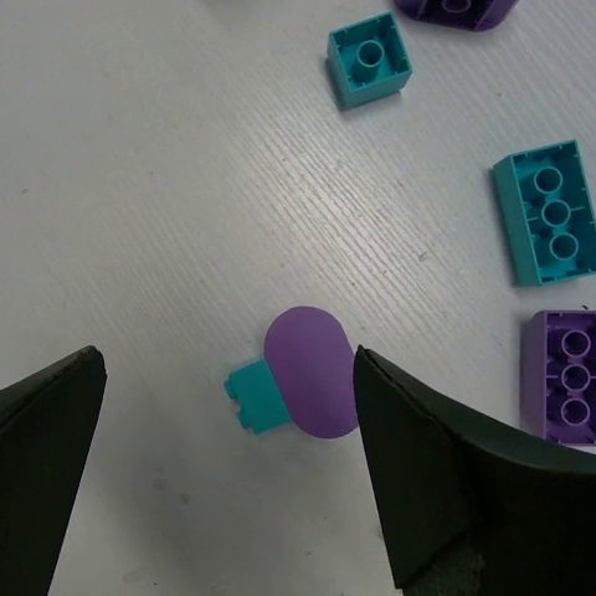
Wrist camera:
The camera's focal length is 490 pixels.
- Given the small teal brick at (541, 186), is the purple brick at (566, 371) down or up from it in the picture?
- down
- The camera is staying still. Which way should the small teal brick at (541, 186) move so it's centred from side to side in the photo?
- left
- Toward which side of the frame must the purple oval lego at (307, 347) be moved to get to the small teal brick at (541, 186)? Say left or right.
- right
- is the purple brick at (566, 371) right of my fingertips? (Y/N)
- Y
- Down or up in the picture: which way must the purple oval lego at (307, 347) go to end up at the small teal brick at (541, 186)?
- up
